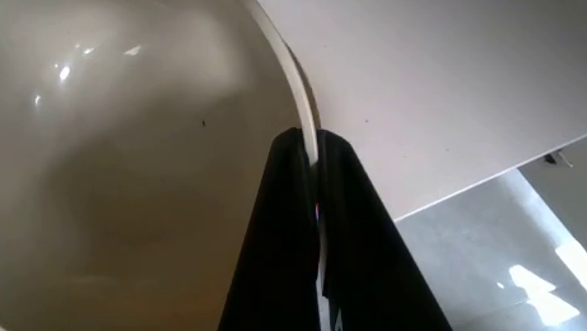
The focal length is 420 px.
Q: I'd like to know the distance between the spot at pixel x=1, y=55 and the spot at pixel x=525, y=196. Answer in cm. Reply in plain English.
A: They're about 56.1 centimeters apart.
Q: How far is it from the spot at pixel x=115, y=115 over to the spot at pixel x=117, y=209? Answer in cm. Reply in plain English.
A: Roughly 4.0 centimeters.
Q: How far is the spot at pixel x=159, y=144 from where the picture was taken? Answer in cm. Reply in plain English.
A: About 17.2 centimeters from the camera.
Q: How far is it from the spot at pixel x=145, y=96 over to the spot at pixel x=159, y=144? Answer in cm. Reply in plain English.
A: Somewhere around 2.1 centimeters.
